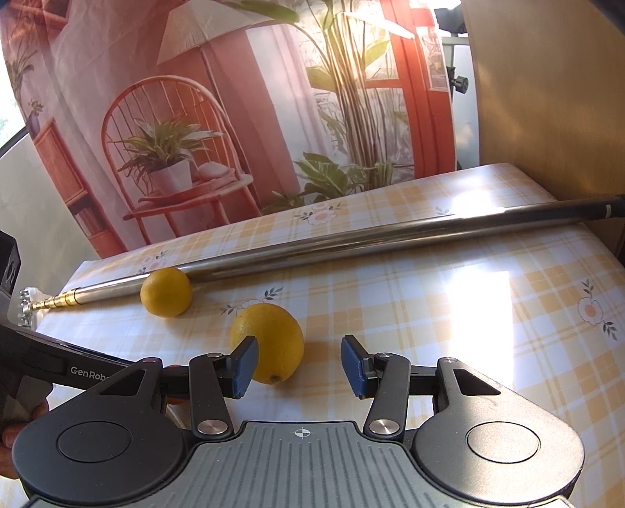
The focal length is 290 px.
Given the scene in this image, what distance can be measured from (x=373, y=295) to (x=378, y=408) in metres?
0.196

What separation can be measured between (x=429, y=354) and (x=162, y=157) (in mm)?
759

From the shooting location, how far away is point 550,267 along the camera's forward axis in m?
0.205

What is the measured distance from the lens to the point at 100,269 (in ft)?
1.658

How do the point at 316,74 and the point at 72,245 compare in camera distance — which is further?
the point at 72,245

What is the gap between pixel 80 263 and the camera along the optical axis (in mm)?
1108

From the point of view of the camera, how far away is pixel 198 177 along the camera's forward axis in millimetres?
709

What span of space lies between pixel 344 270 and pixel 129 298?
1.005 feet

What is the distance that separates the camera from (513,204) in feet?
0.944

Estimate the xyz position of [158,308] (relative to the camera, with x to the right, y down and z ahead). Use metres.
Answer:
(-0.153, 0.037, 0.293)

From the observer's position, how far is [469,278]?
233mm

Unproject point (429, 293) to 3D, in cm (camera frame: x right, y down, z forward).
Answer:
(11.3, 1.6, 23.7)

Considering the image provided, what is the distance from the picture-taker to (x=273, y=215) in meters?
0.438

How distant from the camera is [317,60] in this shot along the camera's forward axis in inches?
18.98

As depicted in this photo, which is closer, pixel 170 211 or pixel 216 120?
pixel 216 120

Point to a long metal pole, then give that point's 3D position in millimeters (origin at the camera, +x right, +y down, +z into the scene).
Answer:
(352, 242), at (52, -31, 285)

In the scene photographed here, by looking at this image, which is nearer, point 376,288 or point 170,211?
point 376,288

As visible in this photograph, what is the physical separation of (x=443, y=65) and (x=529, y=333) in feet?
1.811
